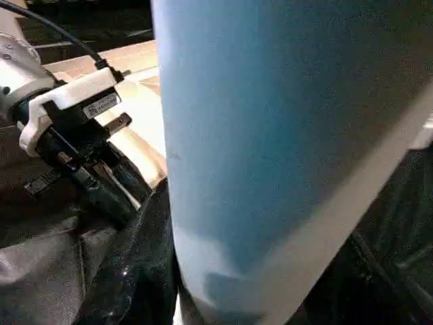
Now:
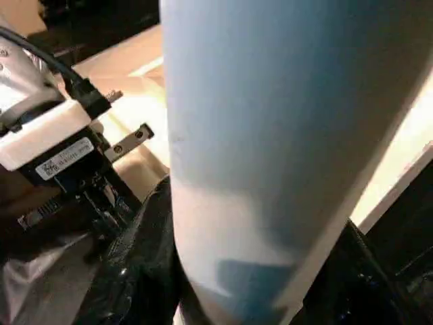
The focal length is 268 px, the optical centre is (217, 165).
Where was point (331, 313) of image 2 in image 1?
on the gripper
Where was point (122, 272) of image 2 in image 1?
on the gripper
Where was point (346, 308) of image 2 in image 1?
on the gripper
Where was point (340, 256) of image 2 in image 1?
on the gripper
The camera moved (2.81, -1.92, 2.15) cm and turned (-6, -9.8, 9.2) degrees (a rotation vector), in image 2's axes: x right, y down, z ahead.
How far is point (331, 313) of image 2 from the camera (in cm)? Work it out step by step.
Same point in image 1: it moves with the camera, so can't triangulate
Depth by eye ≈ 7.1 cm
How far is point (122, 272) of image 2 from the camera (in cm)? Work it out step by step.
Same point in image 1: it moves with the camera, so can't triangulate
Depth by eye ≈ 6.1 cm
